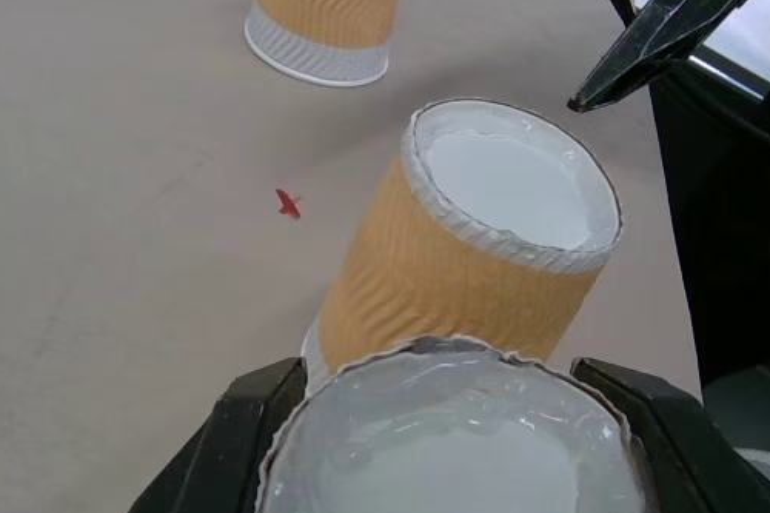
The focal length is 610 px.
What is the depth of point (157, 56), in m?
0.256
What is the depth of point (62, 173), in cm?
20.0
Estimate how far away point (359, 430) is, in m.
0.074
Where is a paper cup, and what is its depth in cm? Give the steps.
Pixel: (319, 23)
Edge pixels: (245, 27), (390, 27)
Size in the image = 390 - 245 = 145 px
Physical size: about 6.7 cm
Distance from the camera = focal length * physical size / size in the image = 610 * 6.7 / 145 = 28.2 cm
